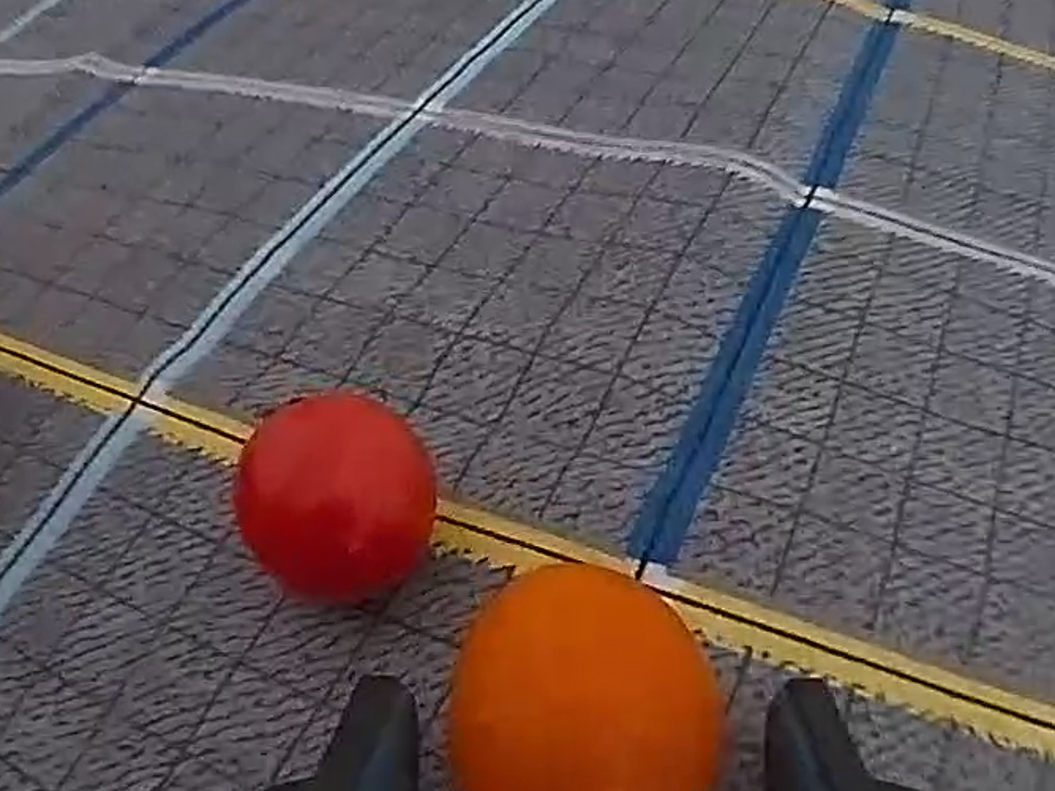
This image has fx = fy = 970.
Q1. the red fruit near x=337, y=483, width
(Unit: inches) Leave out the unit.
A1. 1.2

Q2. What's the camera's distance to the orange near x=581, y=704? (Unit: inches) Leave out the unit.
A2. 4.2

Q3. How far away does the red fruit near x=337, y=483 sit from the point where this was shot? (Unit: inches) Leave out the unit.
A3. 5.3

